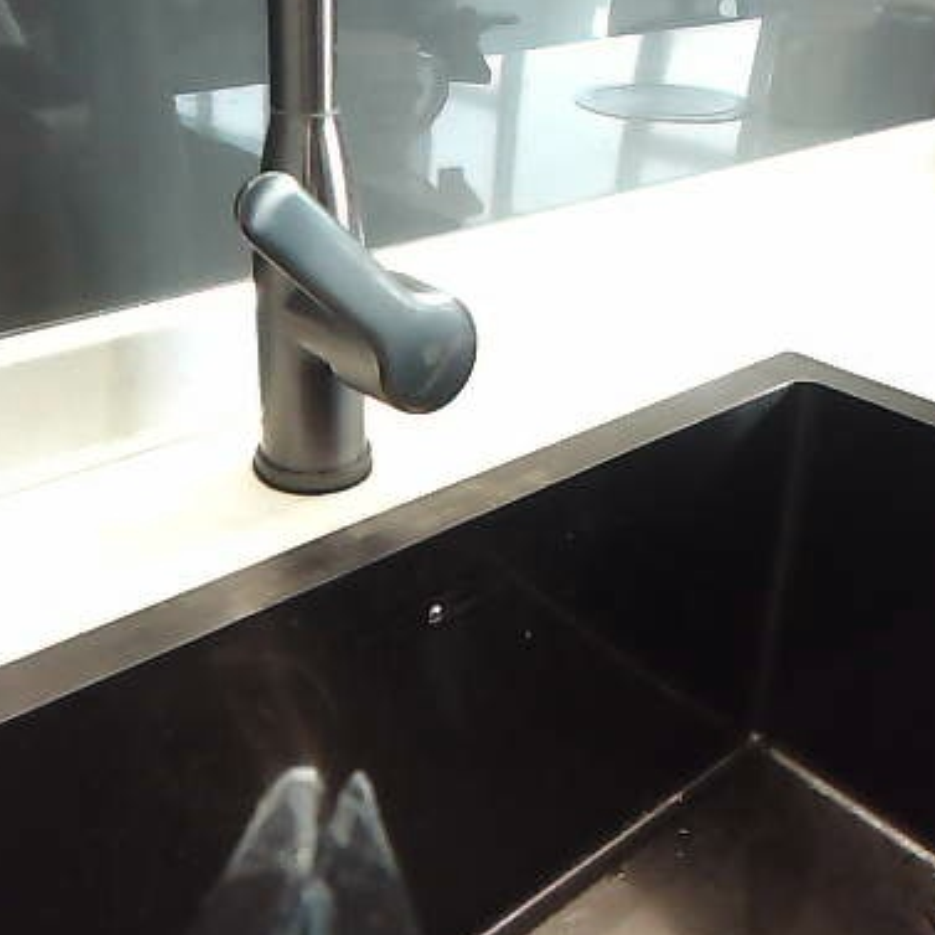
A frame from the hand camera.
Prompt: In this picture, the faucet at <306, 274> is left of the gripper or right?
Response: left

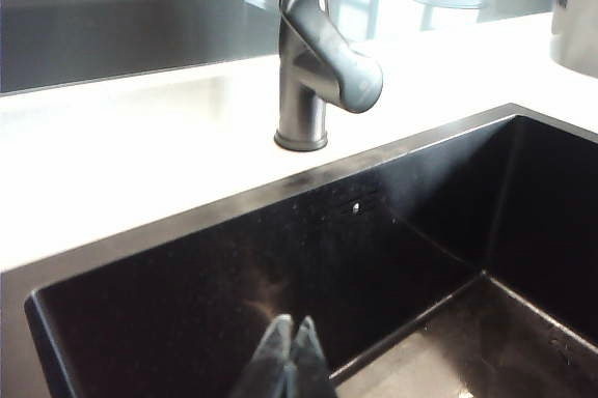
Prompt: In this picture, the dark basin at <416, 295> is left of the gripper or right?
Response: right

